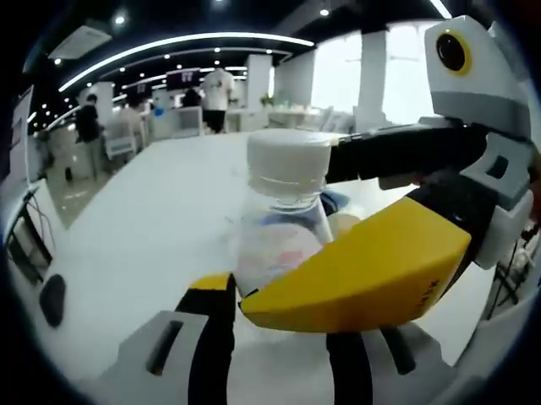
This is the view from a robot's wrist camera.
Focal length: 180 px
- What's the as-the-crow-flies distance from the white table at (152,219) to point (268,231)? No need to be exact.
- Roughly 305 millimetres.
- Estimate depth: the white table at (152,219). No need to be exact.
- Around 276 millimetres.
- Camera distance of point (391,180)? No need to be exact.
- That's 94 millimetres.
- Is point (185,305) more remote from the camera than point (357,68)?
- Nope.
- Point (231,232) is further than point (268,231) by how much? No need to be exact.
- Looks like 193 millimetres.
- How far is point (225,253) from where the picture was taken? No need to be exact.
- Roughly 232 millimetres from the viewpoint.
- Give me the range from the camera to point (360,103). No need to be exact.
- Somewhere near 2617 millimetres.
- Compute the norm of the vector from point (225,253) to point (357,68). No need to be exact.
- About 3747 millimetres.
